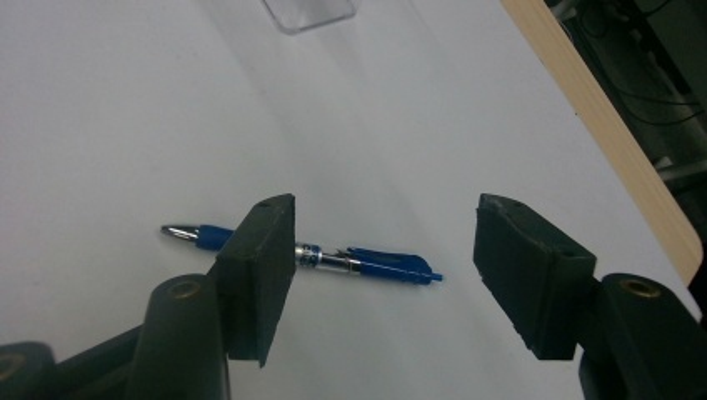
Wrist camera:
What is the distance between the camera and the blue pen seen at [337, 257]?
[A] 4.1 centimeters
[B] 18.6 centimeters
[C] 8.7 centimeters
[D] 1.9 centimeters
B

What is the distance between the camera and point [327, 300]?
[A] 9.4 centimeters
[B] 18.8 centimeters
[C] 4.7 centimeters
B

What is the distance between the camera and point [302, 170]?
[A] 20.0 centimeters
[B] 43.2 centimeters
A

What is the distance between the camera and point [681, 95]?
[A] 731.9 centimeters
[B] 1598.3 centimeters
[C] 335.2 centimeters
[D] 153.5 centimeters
D

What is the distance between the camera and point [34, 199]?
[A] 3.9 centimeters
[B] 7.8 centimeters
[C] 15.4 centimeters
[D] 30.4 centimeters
C

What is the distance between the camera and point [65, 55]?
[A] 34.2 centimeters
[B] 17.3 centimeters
B

